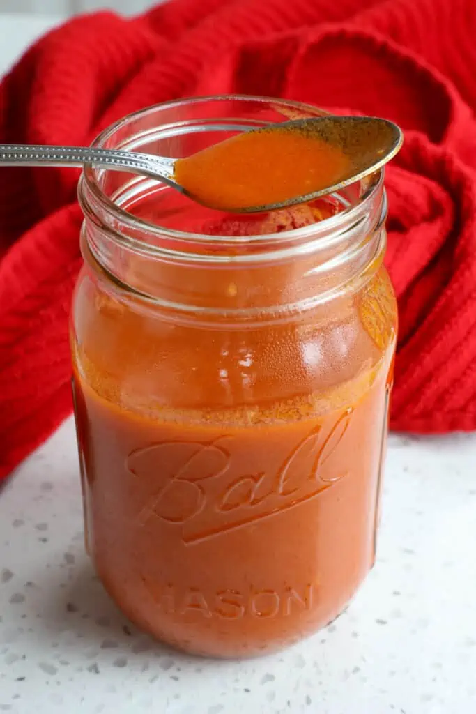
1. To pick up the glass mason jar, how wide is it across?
~8 cm.
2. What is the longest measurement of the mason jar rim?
~7 cm.
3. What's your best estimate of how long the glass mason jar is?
~14 cm.
